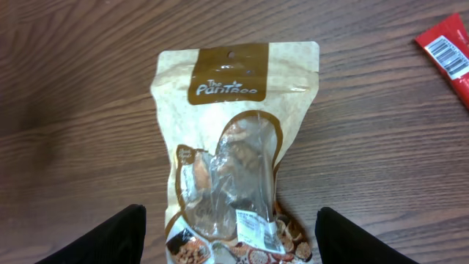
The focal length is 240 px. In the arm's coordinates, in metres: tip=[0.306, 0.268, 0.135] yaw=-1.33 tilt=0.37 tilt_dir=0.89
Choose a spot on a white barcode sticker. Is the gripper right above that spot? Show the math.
White barcode sticker: pixel (445, 52)
Where the gripper would land: (263, 153)
Error right in the image ≈ 0.136 m
Error up in the image ≈ 0.083 m
Image right, in the arm's axes = (cos(yaw), sin(yaw)) = (cos(-1.33), sin(-1.33)) = (0.238, -0.971)
Image up, in the arm's axes = (-sin(yaw), cos(yaw)) = (0.971, 0.238)
Move = error right × image right + error up × image up = 0.136 × (0.238, -0.971) + 0.083 × (0.971, 0.238) = (0.113, -0.112) m
Target = tip + move = (0.306, 0.268) + (0.113, -0.112) = (0.419, 0.156) m
Length of the move = √(0.113² + (-0.112)²) = 0.159 m
Lined up (within 0.02 m)? 0.159 ≥ 0.02, so no
